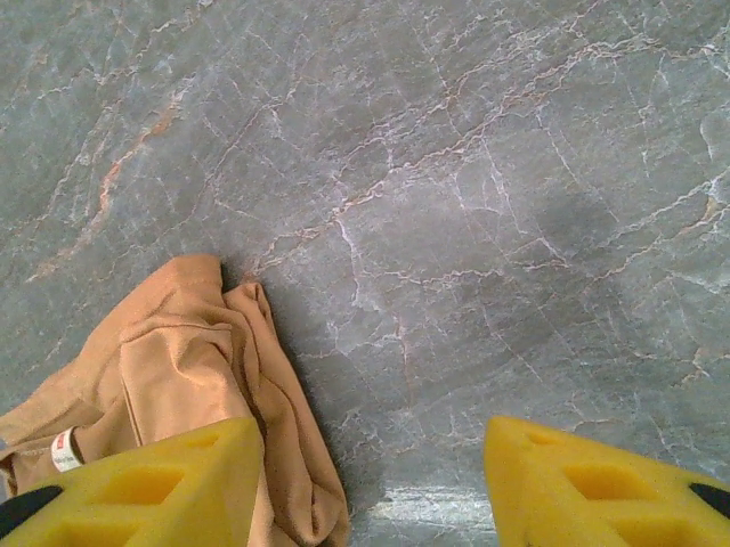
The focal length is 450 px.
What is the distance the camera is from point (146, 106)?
24.2cm

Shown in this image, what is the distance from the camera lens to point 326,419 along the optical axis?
0.215 metres

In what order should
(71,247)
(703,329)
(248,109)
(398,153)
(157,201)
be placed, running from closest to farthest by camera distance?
(703,329)
(398,153)
(248,109)
(157,201)
(71,247)

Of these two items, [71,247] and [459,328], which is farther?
[71,247]

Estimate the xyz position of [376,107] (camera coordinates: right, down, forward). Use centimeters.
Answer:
(0.3, -6.9, 19.0)

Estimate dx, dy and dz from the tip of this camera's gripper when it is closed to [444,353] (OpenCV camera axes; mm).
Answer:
(31, 0, 95)

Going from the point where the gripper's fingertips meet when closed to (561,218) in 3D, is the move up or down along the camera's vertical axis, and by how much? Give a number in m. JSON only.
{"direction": "up", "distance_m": 0.054}

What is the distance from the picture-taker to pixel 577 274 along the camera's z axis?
0.165 m

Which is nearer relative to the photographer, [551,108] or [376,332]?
[551,108]

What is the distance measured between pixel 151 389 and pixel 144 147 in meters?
0.134

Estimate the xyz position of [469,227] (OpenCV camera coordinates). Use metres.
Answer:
(0.040, -0.017, 0.179)

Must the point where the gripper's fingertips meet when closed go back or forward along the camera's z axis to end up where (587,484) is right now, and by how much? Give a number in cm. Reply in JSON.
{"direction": "back", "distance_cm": 2.1}

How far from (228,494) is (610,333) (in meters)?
0.143

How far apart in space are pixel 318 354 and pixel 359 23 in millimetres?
149

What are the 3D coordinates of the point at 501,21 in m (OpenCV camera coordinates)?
(0.050, -0.094, 0.167)

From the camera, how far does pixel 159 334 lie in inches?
7.38

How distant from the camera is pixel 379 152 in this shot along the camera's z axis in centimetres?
19.1

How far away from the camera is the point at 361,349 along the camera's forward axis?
0.668 feet

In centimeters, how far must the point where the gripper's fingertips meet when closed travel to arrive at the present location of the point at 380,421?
11.5

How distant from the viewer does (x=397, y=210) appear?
0.191 m

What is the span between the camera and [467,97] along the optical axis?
175mm

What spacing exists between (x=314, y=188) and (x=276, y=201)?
0.022m

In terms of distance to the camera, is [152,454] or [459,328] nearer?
[152,454]

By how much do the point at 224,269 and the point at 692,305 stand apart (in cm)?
20.3

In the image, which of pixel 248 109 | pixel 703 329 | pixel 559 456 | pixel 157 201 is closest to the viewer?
pixel 559 456

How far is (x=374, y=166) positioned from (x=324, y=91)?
0.042 metres

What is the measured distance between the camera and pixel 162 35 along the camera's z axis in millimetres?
234
